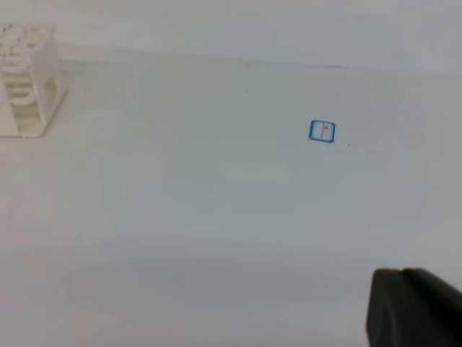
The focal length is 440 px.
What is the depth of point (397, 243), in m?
0.296
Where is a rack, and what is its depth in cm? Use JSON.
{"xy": [25, 80], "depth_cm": 32.7}
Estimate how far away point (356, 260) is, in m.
0.281
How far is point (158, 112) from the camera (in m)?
0.383
